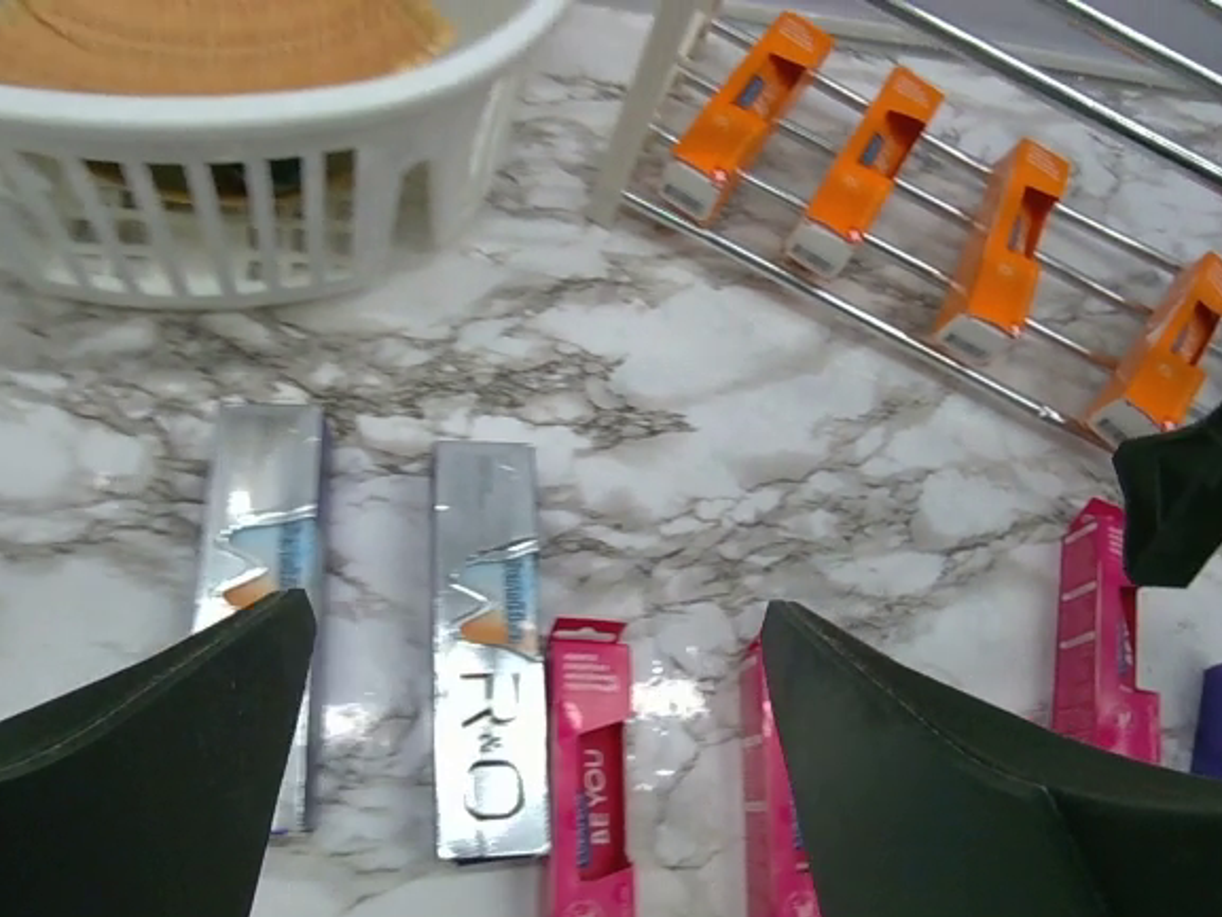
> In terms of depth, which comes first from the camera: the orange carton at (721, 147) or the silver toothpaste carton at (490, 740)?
silver toothpaste carton
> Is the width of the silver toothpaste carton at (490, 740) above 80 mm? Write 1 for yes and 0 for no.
0
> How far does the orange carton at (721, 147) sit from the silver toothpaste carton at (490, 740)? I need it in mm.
344
